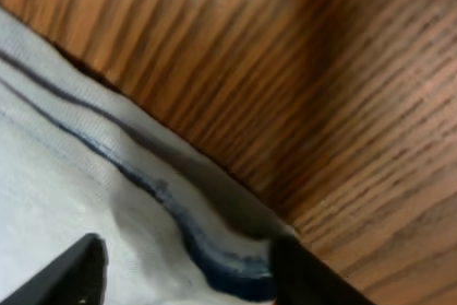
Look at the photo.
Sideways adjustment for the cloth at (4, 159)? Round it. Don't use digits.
six centimetres to the left

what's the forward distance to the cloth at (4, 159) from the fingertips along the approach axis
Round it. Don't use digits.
two centimetres

